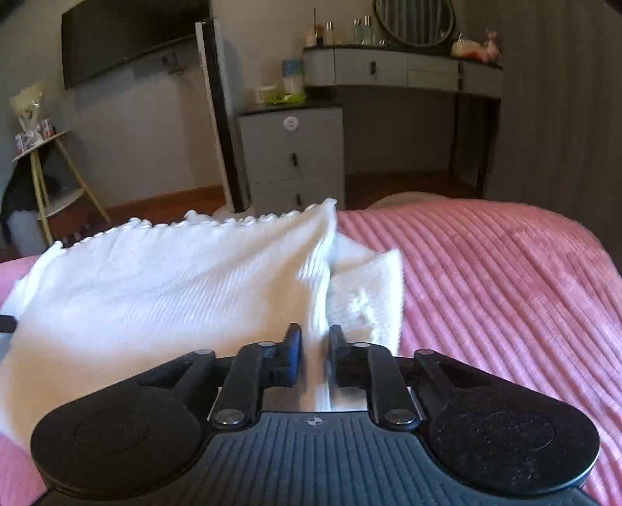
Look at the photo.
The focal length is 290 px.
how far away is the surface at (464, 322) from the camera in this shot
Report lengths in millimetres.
175
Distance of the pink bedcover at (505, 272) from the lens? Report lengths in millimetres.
206
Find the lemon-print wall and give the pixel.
no lemon-print wall in this image
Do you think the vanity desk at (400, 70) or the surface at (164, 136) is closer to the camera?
vanity desk at (400, 70)
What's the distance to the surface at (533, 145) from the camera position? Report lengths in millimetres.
829
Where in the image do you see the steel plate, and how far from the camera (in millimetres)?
not in frame
